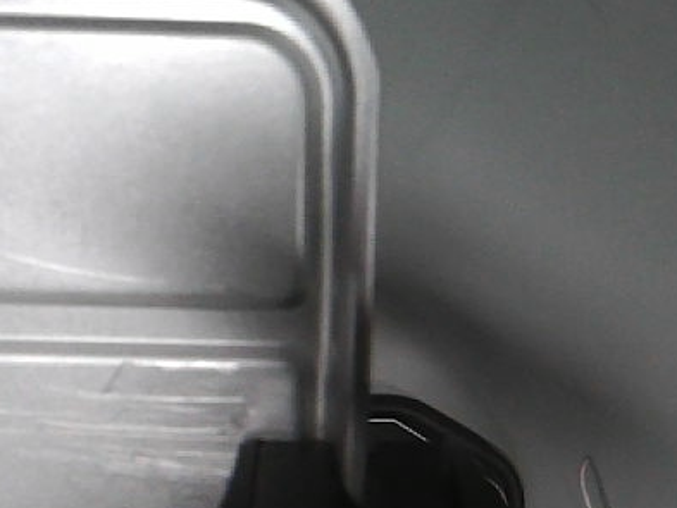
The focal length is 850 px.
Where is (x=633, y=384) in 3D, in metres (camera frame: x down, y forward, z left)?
(0.148, 0.962, -0.333)

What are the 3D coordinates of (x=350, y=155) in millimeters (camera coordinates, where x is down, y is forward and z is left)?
(-14, 119, -2)

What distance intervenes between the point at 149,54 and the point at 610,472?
0.98 m

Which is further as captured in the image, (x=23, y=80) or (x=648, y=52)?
(x=648, y=52)

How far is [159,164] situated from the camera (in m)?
0.13

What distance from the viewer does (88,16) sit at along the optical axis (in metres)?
0.12

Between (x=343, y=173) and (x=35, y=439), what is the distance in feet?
0.23

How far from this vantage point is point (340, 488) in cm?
9.9

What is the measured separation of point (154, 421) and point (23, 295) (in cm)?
2.9

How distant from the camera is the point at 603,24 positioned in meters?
0.99

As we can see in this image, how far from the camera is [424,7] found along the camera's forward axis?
996 millimetres

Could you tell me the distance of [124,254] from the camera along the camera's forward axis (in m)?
0.14

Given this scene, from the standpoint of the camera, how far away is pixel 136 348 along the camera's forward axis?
0.14 m

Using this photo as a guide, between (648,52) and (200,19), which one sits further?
(648,52)

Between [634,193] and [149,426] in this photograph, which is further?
[634,193]

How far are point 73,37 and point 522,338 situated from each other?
853 mm

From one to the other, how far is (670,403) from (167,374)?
959mm

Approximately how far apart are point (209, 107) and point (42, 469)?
0.219 ft

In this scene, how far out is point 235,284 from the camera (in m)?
0.14

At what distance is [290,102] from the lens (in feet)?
0.41

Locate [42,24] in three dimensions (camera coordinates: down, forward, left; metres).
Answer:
(-0.031, 0.118, 0.041)
